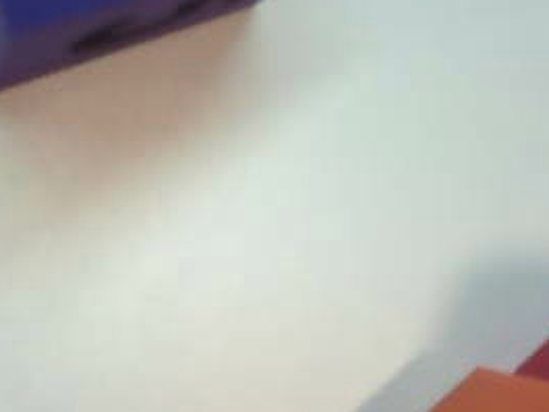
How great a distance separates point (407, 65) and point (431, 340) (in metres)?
0.050

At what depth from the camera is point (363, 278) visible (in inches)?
6.65

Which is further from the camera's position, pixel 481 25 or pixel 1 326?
pixel 481 25

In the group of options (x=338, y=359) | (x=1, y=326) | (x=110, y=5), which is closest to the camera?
(x=110, y=5)

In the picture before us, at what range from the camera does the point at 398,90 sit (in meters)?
0.172

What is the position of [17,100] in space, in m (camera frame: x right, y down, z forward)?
(-0.040, -0.017, 0.146)

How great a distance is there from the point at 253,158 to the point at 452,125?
4.0 centimetres

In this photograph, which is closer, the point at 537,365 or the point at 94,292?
the point at 94,292

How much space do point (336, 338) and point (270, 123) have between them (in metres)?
0.040

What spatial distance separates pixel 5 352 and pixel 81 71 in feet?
0.153

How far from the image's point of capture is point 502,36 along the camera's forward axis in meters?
0.181

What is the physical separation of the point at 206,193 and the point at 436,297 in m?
0.048

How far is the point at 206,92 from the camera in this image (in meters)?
0.158

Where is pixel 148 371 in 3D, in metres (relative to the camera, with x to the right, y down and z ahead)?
(-0.021, 0.027, 0.153)

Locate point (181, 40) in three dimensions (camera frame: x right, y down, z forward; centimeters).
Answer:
(-1.6, -2.8, 15.6)

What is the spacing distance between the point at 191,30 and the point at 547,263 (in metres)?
0.082

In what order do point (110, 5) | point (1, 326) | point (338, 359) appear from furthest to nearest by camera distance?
point (338, 359), point (1, 326), point (110, 5)

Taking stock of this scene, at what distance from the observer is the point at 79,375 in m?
0.149

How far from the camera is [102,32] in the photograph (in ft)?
0.393

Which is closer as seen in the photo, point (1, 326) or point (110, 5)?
point (110, 5)

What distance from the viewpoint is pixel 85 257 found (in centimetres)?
14.9

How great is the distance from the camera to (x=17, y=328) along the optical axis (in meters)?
0.145

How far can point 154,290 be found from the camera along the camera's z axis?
6.05 inches
